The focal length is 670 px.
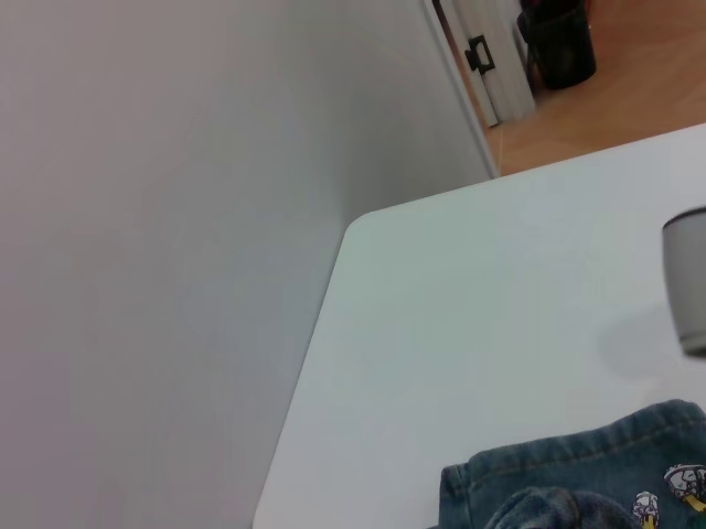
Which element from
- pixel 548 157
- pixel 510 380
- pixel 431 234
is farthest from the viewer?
pixel 548 157

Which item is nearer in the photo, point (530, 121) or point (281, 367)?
point (281, 367)

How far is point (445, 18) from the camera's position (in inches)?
74.81

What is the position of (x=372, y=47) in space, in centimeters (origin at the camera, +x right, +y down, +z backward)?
(3.8, -30.0, -92.0)

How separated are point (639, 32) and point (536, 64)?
1.000 feet

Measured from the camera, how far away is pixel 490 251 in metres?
0.594

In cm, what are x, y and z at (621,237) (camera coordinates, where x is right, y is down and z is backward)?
(21.9, -2.4, -53.6)

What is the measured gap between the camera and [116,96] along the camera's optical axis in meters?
0.450

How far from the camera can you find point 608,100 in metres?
1.823

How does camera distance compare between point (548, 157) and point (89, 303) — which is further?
point (548, 157)

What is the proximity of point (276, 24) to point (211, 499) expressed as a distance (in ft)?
1.502

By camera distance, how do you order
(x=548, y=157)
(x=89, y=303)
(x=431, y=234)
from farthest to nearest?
1. (x=548, y=157)
2. (x=431, y=234)
3. (x=89, y=303)

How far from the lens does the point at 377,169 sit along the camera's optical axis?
2.816 ft

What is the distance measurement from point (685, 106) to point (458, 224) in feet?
4.221

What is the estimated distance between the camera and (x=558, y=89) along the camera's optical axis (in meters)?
1.980

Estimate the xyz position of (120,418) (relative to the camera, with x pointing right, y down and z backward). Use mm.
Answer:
(-131, 89, -398)

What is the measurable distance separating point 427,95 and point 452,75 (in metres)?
0.200

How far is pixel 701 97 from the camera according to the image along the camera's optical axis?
1649 mm

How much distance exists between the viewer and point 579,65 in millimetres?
1940

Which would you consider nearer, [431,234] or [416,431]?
[416,431]

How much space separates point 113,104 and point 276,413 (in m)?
0.267

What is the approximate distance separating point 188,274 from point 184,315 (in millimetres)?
31

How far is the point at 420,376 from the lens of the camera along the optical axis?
52.3cm
